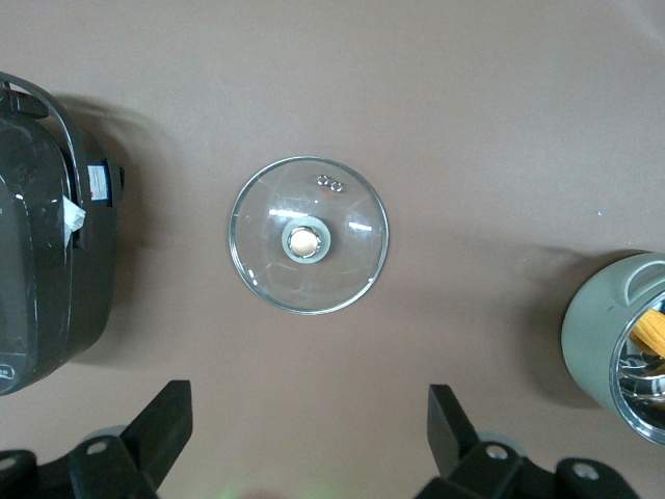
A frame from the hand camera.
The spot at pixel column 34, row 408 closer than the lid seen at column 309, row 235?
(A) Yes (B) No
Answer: B
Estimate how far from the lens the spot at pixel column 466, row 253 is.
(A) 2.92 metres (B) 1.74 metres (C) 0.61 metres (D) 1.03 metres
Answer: C
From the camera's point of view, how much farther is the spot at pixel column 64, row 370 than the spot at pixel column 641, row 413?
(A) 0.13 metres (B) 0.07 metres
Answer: A
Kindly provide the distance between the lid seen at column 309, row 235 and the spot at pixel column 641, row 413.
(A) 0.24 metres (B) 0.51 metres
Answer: B
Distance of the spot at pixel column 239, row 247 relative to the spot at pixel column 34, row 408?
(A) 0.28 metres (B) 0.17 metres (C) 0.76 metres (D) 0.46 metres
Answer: D
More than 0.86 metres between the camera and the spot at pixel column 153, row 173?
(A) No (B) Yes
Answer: A
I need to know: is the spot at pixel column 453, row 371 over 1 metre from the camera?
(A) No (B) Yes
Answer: A
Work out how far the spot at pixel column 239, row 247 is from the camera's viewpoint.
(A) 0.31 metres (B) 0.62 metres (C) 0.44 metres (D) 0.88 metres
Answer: B
